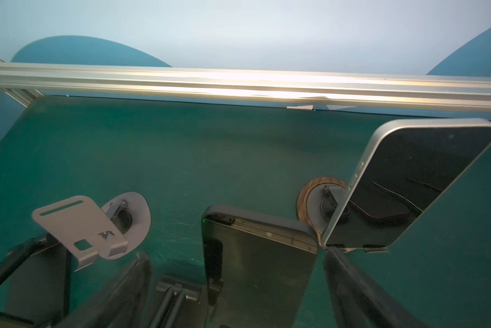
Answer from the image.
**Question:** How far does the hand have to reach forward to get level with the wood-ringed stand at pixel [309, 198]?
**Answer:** About 0.143 meters

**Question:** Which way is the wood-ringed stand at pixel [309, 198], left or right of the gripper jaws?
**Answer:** Right

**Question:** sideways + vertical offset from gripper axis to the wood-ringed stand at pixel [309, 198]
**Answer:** Right by 0.107 meters and down by 0.083 meters

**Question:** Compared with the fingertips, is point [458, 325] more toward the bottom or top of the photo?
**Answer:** Bottom

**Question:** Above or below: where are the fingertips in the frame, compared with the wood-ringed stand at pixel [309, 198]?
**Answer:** Below

